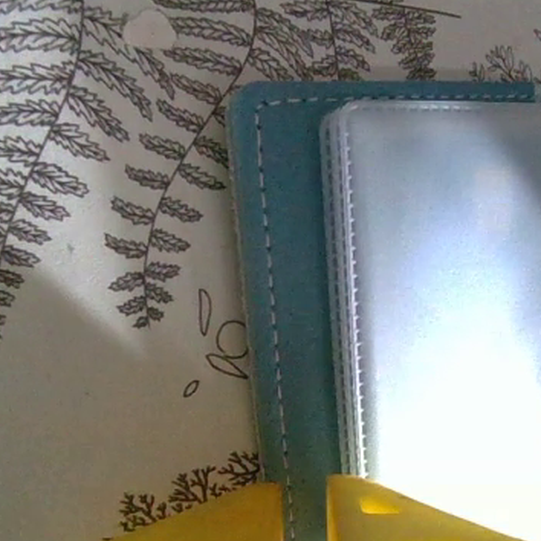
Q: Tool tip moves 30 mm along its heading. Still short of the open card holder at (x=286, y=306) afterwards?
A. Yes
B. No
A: B.
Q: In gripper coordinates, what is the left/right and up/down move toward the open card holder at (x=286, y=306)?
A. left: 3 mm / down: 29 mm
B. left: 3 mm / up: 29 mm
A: B.
